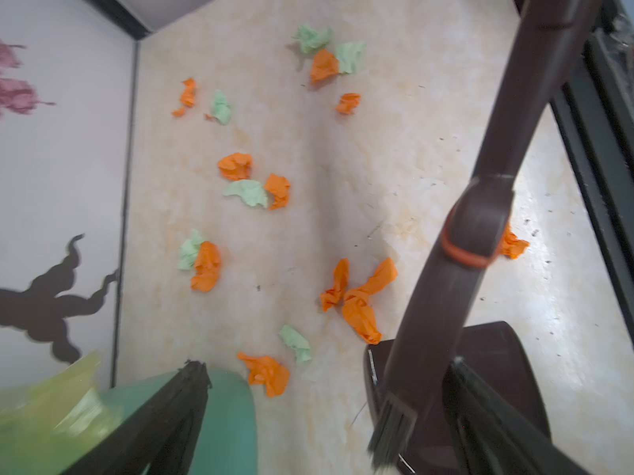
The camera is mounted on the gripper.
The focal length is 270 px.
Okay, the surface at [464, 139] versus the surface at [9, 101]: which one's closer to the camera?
surface at [464, 139]

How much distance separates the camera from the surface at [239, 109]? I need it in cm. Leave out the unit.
47.3

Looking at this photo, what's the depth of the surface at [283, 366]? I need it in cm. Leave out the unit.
37.2

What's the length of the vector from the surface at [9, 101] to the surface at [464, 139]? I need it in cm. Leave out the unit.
71.4

